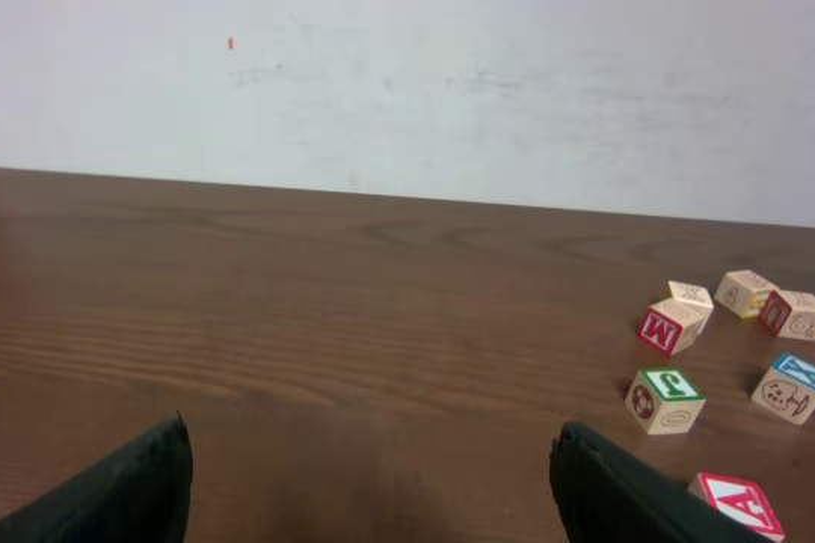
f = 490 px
[INFO] the wooden block near column 663, row 400 measured width: 4.4 centimeters.
[INFO] the wooden block near column 663, row 400 depth value: 29.4 centimeters.
